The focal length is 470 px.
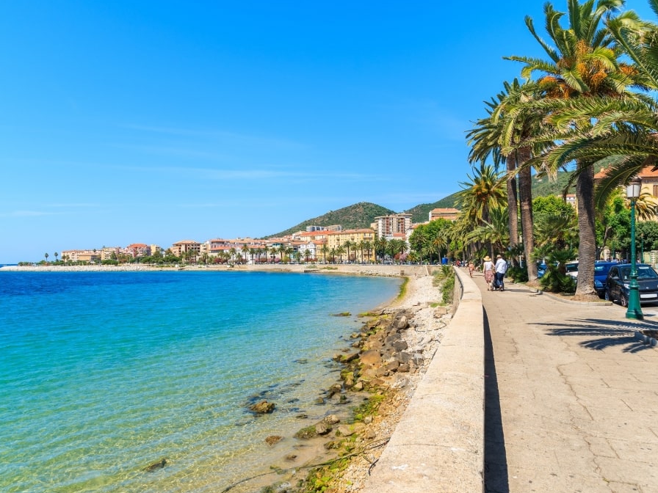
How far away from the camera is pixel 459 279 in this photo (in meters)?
24.0

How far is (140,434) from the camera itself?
9.05 m

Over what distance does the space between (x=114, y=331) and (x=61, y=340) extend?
9.24 ft

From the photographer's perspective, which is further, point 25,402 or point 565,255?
point 565,255

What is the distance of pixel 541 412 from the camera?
5.00m

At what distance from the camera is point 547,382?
6.17 meters

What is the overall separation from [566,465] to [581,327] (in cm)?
796

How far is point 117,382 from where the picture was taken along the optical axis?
13.4 meters

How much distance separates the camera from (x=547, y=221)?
31.2m

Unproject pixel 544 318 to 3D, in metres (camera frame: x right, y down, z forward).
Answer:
(5.88, 1.95, 12.59)

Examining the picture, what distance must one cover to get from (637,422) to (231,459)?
5834 millimetres

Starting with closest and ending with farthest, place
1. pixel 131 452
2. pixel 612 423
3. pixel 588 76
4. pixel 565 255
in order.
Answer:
pixel 612 423, pixel 131 452, pixel 588 76, pixel 565 255

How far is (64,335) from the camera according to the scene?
2443cm

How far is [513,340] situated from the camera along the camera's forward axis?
30.6 ft

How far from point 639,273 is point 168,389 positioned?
1603 centimetres

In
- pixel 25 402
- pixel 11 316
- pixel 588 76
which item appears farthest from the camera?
pixel 11 316

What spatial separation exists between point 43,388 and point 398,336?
1133 centimetres

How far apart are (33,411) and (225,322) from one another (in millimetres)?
15918

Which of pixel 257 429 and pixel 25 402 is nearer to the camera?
pixel 257 429

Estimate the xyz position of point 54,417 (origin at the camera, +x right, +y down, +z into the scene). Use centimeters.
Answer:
(-599, 375, 1052)

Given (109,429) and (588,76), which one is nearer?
(109,429)

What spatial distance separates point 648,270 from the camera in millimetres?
16508

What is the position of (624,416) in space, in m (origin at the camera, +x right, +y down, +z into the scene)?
(3.13, 1.80, 4.86)
